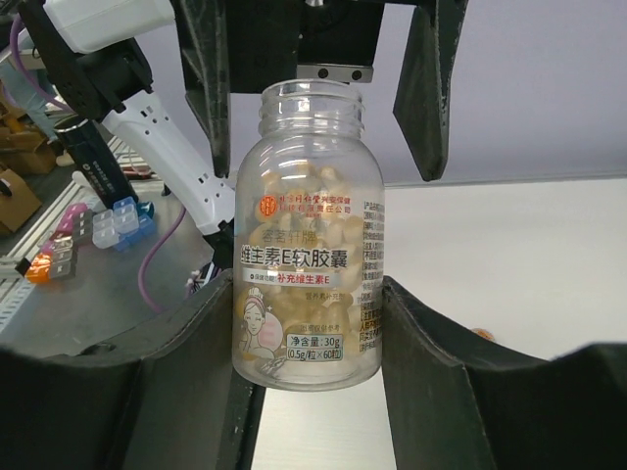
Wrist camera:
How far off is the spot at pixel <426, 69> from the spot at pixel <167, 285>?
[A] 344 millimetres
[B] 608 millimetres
[B]
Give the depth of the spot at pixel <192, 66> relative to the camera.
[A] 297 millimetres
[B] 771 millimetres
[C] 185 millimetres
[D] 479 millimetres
[C]
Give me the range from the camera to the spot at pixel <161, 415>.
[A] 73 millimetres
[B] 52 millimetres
[A]
